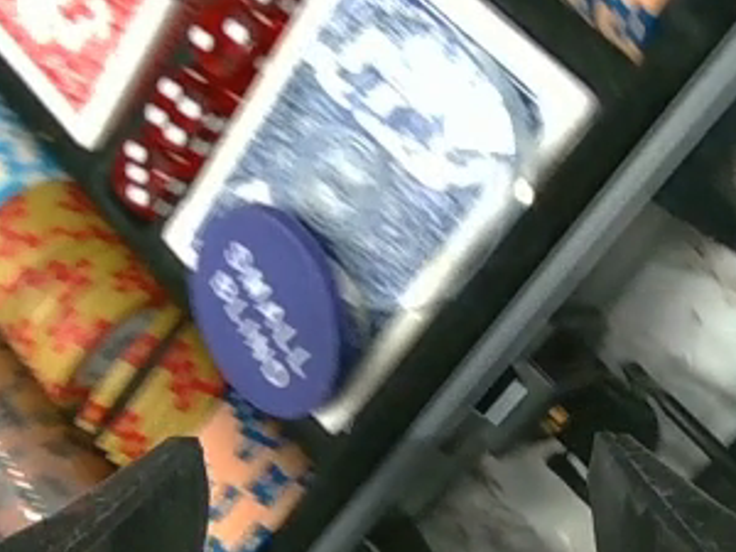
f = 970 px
| the spot at column 521, row 462 z distance from camera | 0.215 meters. |
| depth to the spot at column 45, row 23 | 0.258 meters. |
| lens-to-spot at column 582, row 175 distance | 0.163 meters. |
| the spot at column 555, row 374 z-depth | 0.164 meters. |
| distance between the spot at column 410, row 111 and the spot at column 555, row 374 | 0.062 meters. |
| lens-to-spot at column 410, row 111 distance | 0.192 meters. |
| the spot at column 182, row 128 z-depth | 0.235 meters. |
| sensor-to-spot at column 354, row 332 distance | 0.203 meters. |
